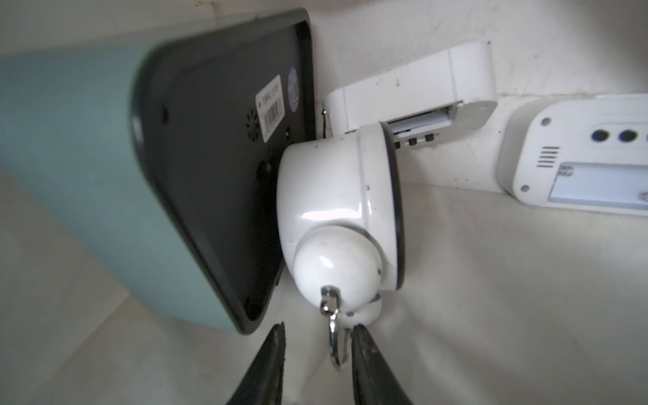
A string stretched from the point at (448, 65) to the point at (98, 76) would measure 5.2 in.
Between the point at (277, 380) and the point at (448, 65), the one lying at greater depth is the point at (448, 65).
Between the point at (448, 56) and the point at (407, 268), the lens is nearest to the point at (448, 56).
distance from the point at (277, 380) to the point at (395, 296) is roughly 3.2 in
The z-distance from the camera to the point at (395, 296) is 5.3 in.
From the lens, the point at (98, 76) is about 2.0 in away.
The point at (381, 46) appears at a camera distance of 5.5 in.
